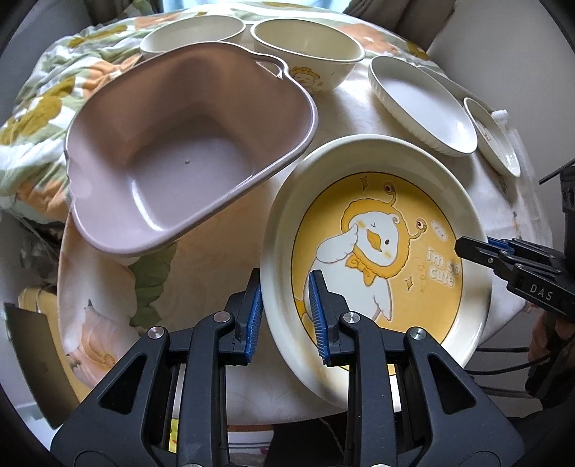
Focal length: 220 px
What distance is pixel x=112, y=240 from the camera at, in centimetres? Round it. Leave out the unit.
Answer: 8
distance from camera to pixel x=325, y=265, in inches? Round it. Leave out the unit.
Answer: 5
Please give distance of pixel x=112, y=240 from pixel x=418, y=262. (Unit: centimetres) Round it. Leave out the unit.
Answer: 20
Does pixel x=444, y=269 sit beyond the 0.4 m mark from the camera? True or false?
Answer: False.
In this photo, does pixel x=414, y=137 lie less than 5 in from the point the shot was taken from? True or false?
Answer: False.
